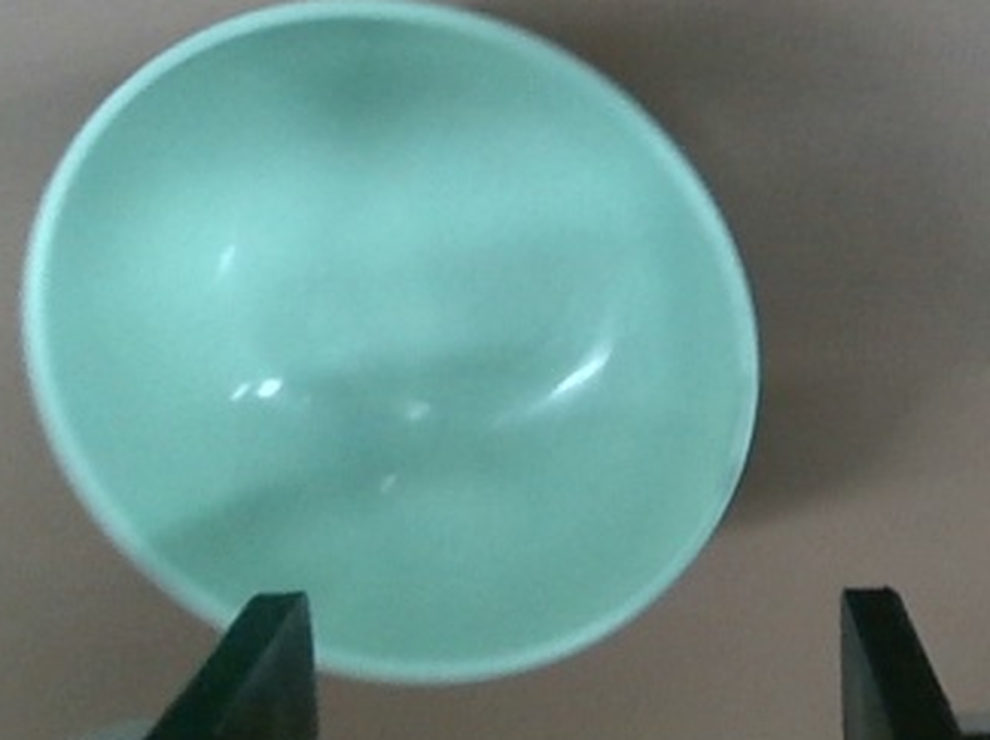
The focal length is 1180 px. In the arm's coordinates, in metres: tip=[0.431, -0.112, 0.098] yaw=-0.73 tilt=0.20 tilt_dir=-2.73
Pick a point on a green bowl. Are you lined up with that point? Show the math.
Green bowl: pixel (394, 333)
Where the gripper would land: (635, 360)
Offset right in the picture ≈ -0.055 m
Offset up in the picture ≈ -0.001 m
Picture right, in the arm's axes = (cos(yaw), sin(yaw)) = (cos(-0.73), sin(-0.73)) = (0.745, -0.667)
Picture up, in the arm's axes = (-sin(yaw), cos(yaw)) = (0.667, 0.745)
Move = offset right × picture right + offset up × picture up = -0.055 × (0.745, -0.667) + (-0.001) × (0.667, 0.745) = (-0.042, 0.036) m
Goal = tip + move = (0.431, -0.112) + (-0.042, 0.036) = (0.389, -0.076) m
Length of the move = √((-0.042)² + 0.036²) = 0.055 m
Lined up (within 0.02 m)? 0.055 ≥ 0.02, so no
